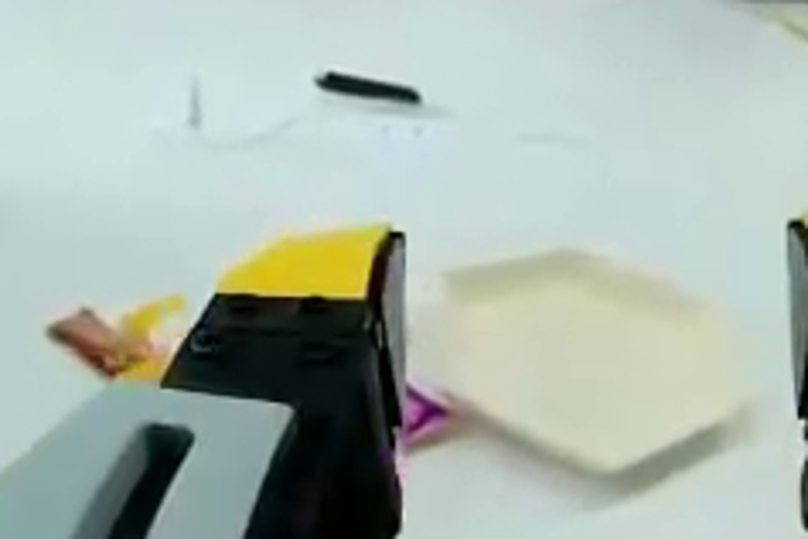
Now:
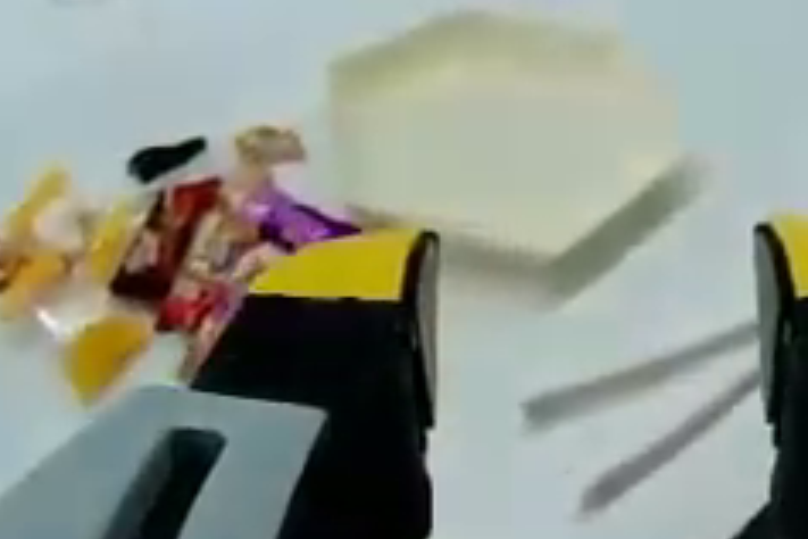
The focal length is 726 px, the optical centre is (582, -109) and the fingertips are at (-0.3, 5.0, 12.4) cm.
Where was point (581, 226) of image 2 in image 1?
[637, 450]
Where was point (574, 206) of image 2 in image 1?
[635, 432]
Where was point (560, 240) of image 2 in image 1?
[617, 457]
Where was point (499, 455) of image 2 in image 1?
out of view
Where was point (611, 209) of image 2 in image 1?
[668, 441]
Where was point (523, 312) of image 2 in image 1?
[571, 509]
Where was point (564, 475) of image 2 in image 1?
out of view
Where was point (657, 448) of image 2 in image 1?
out of view
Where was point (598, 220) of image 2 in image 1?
[654, 447]
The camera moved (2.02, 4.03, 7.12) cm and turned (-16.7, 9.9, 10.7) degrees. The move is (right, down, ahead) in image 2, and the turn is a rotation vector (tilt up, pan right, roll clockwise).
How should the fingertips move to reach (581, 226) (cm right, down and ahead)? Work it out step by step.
In image 1: (637, 450)
Lens distortion: too large to triangulate
Estimated depth ≈ 32.8 cm
Right of the camera ≈ -0.1 cm
Down from the camera ≈ 16.4 cm
From the fingertips = (right, down, depth) − fingertips = (-0.1, 16.4, 32.8) − (-0.3, 5.0, 12.4) = (0.2, 11.4, 20.4) cm
Between the fingers? no
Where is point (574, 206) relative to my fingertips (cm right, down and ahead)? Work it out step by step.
In image 1: (635, 432)
Lens distortion: too large to triangulate
Estimated depth ≈ 35.9 cm
Right of the camera ≈ -0.4 cm
Down from the camera ≈ 16.7 cm
From the fingertips = (right, down, depth) − fingertips = (-0.4, 16.7, 35.9) − (-0.3, 5.0, 12.4) = (-0.1, 11.7, 23.5) cm
Between the fingers? no
